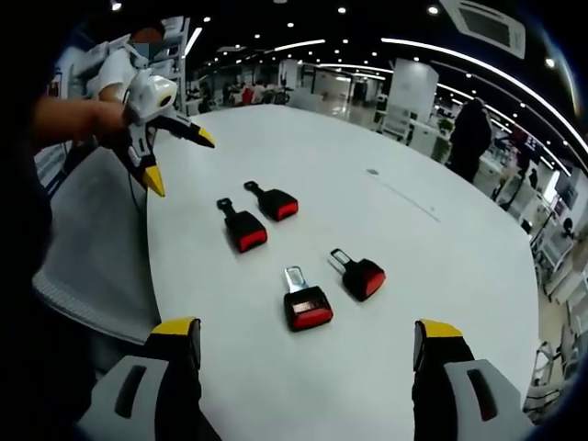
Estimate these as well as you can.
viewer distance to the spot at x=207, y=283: 24.5 cm.
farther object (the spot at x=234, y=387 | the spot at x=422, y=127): The spot at x=422, y=127.
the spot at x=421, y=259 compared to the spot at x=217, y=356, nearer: The spot at x=217, y=356.
